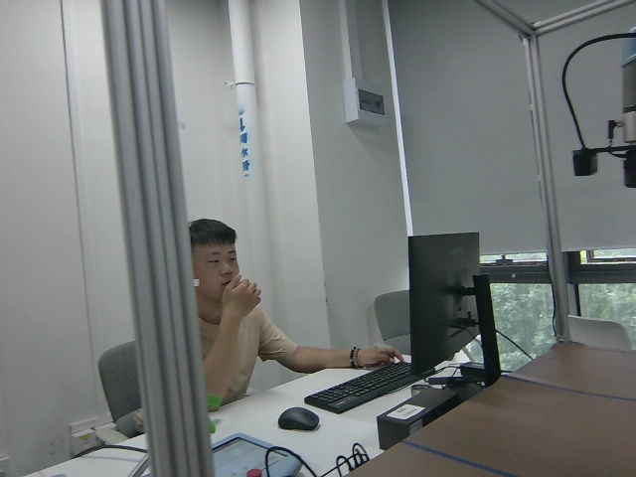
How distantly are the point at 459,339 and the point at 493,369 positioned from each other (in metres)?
0.11

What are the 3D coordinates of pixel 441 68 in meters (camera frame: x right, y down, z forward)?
(0.774, -1.080, 2.887)

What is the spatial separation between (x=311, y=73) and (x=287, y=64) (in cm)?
14.6

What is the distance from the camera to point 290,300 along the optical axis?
2.58m

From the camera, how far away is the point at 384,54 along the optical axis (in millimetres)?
3021

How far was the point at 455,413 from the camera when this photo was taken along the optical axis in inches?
34.49

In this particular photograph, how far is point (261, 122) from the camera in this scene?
264.7 cm

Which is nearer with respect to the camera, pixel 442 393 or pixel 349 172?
pixel 442 393

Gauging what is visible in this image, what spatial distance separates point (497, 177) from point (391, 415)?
2.07 m

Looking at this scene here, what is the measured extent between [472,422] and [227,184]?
7.220 feet

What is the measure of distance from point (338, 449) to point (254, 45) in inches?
91.80

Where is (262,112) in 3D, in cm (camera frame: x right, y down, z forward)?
(-31.6, -73.1, 264.3)

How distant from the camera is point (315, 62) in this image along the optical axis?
98.44 inches

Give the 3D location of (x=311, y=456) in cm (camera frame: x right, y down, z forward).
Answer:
(-1.4, 45.2, 96.5)

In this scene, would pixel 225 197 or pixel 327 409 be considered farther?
pixel 225 197

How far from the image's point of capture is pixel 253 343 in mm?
1553

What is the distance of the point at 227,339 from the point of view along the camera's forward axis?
51.57 inches

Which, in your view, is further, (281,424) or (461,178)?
(461,178)

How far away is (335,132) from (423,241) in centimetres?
162.9

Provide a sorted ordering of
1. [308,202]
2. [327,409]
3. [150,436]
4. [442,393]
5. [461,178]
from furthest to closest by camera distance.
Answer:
1. [461,178]
2. [308,202]
3. [327,409]
4. [442,393]
5. [150,436]

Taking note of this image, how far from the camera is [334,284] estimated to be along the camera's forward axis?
2464mm

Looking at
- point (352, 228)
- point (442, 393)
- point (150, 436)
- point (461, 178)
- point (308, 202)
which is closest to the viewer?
point (150, 436)

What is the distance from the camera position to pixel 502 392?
3.175ft
